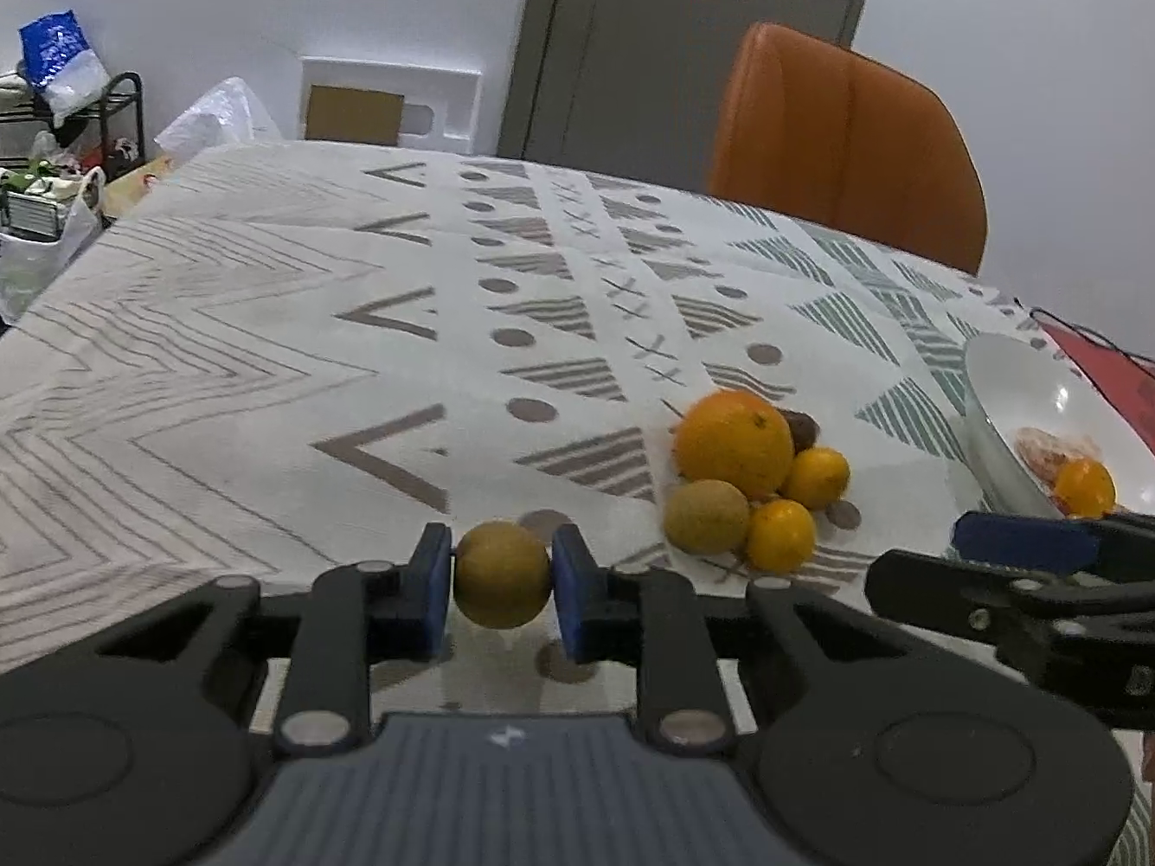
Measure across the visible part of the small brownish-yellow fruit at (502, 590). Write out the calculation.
Physical size ≈ 2.4 cm
Edge pixels: (502, 521), (502, 630)
Size in pixels = 630 - 521 = 109 px
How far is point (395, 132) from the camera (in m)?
1.540
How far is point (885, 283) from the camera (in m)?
0.413
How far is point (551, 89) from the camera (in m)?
1.532
